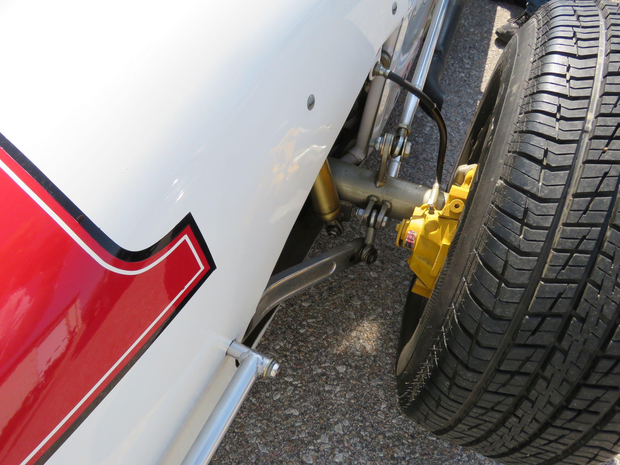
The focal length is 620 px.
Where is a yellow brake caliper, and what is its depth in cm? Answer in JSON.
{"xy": [432, 235], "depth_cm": 91.7}
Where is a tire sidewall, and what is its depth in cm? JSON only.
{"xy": [474, 207], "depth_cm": 80.4}
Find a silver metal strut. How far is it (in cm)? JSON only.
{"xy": [307, 276], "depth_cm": 100.9}
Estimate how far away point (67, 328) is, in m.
0.549
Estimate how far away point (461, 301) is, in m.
0.777
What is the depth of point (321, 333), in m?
1.161
